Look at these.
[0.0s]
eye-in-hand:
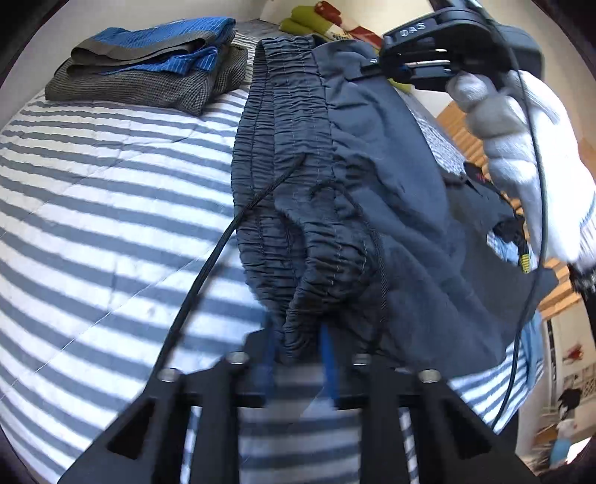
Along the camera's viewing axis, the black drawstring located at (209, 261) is 13.3 centimetres out.
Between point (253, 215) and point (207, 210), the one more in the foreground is point (253, 215).
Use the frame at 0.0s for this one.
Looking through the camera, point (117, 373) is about 8.3 centimetres away.
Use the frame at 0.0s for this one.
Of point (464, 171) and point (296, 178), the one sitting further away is point (464, 171).
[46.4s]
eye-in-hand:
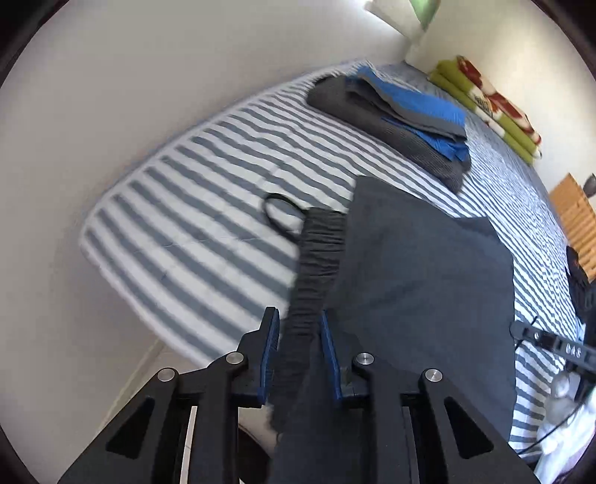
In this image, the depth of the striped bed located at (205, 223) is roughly 18.4 centimetres.
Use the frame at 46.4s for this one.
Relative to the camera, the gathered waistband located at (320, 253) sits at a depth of 18.5 centimetres.
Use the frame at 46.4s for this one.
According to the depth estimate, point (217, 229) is 18.4 centimetres from the camera.
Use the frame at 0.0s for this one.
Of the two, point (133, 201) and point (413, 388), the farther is point (133, 201).
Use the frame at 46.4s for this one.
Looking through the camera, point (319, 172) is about 24.4 centimetres away.
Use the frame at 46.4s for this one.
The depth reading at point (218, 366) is 6.8 centimetres.
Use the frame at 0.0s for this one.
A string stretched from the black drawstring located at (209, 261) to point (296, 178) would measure 7.2 centimetres.
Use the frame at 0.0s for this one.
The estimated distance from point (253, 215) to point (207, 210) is 4.7 centimetres.
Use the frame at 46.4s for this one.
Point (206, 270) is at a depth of 16.5 centimetres.
